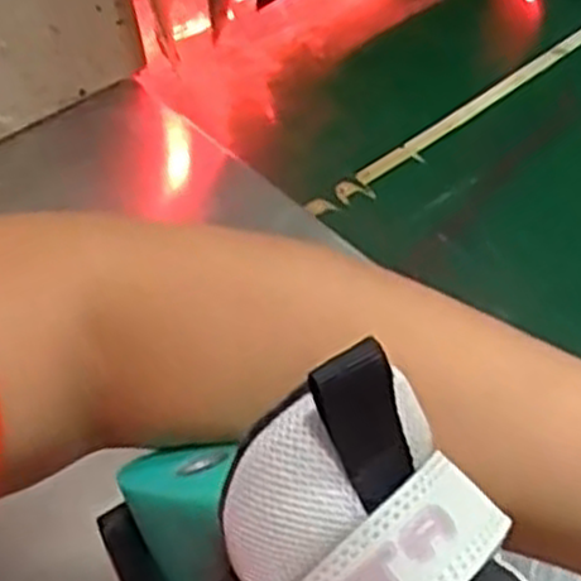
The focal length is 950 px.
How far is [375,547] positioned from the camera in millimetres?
186

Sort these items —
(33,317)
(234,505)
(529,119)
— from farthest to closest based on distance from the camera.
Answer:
(529,119) → (33,317) → (234,505)

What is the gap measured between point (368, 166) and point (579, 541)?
393 millimetres

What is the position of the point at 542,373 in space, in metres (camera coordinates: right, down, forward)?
(0.064, 0.021, 0.235)

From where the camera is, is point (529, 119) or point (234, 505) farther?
point (529, 119)

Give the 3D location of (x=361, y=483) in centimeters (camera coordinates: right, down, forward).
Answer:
(1.5, 3.9, 19.2)

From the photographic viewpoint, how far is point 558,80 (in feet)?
2.103

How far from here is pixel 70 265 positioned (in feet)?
0.807

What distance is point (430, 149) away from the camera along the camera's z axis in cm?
60.2

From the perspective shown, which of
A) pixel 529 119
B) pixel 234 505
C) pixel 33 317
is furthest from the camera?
pixel 529 119

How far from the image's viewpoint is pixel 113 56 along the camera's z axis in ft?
1.997

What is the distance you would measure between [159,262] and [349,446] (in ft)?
0.273

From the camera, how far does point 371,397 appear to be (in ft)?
0.613

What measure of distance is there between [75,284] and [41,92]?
37.7 centimetres

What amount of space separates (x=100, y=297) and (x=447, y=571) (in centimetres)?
11.3

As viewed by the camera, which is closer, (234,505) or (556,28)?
(234,505)

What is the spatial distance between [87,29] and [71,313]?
38.5cm

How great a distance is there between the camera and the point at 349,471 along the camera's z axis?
191 mm

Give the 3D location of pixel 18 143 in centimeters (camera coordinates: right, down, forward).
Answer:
(-16.7, -9.1, 60.0)

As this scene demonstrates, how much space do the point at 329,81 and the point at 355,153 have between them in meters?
0.097

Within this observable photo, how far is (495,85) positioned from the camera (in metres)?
0.637

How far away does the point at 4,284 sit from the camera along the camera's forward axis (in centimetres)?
24.3
